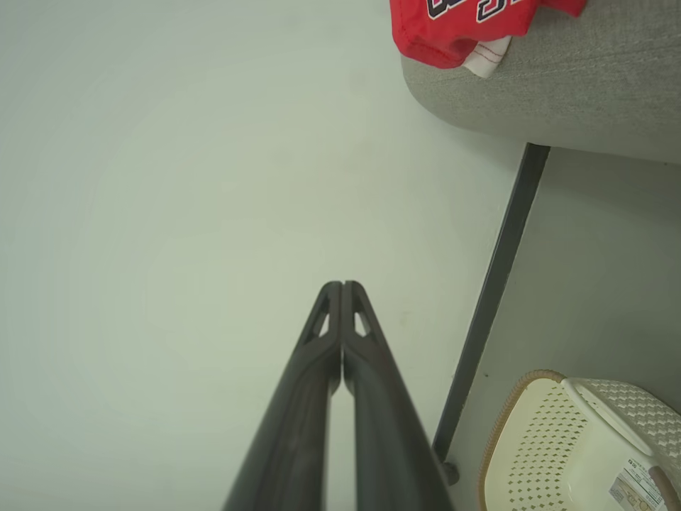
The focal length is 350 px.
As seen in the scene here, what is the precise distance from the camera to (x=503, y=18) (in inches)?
6.22

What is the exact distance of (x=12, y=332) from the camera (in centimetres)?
54.8

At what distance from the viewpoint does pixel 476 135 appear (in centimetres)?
54.5

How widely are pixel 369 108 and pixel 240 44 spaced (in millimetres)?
182

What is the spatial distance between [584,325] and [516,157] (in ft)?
0.949

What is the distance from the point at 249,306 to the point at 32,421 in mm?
462

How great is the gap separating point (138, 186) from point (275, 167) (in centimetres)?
19.1

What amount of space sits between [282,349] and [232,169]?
0.331m

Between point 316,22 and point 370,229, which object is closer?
point 316,22

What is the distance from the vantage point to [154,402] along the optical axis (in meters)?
0.648

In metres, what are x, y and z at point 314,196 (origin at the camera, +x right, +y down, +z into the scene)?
(-0.039, -0.091, 0.543)

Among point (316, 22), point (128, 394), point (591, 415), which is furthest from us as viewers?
point (128, 394)

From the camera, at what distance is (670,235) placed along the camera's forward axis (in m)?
0.385

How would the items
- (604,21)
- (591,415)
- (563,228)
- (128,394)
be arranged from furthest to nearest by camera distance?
1. (128,394)
2. (563,228)
3. (591,415)
4. (604,21)

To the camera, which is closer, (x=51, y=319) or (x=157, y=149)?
(x=157, y=149)

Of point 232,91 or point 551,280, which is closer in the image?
point 232,91

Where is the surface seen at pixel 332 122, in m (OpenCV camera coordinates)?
(-0.010, -0.188, 0.505)

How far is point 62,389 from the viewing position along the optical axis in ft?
1.976

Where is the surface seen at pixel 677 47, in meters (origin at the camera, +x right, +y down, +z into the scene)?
(0.131, -0.082, 0.127)

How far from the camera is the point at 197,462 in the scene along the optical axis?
2.382 feet

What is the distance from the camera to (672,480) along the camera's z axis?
0.826 ft

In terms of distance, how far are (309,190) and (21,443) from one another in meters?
0.722

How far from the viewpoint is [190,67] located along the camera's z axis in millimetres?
455
